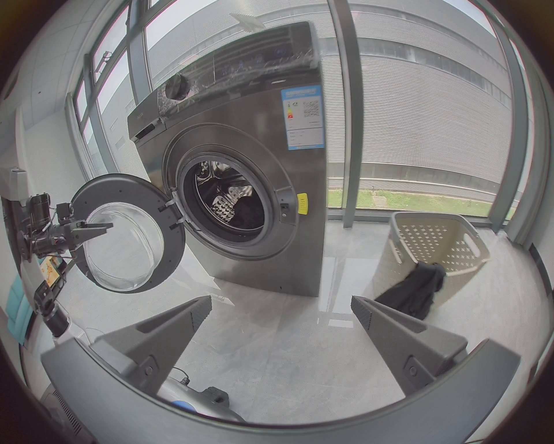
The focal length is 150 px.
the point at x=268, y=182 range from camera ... 13.2 in
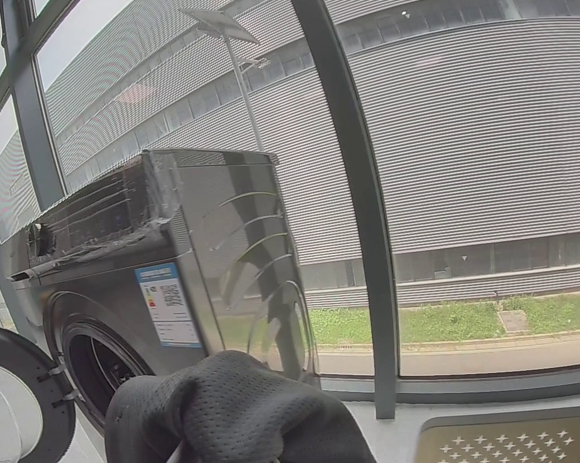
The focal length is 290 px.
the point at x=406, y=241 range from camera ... 32.5 in
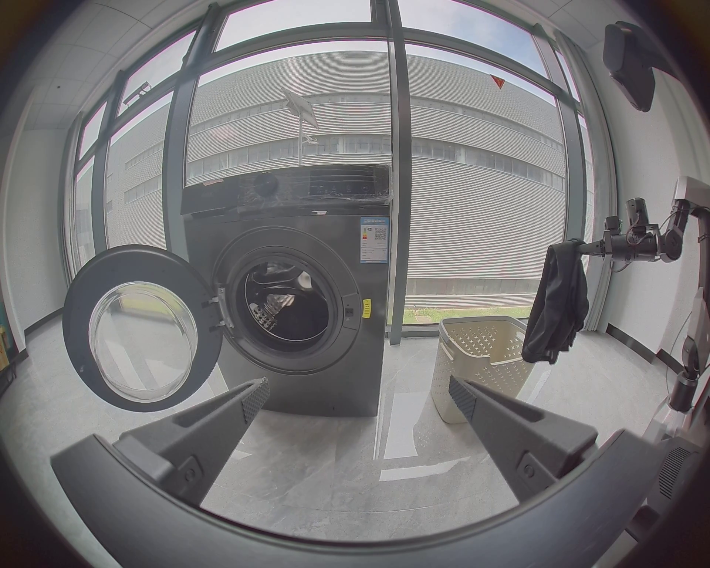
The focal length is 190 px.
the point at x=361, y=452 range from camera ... 20.3 in
